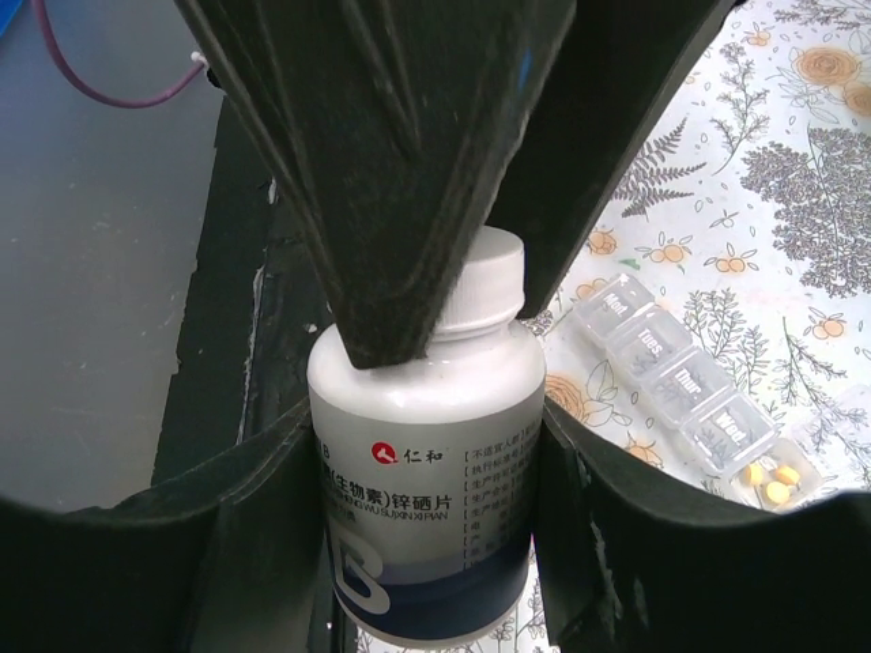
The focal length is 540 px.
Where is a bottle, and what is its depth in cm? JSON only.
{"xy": [428, 438], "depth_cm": 9.5}
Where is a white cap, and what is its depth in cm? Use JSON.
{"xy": [485, 298], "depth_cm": 9.5}
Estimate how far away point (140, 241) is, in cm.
40.9
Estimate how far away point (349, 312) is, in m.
0.086
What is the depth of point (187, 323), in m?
0.367
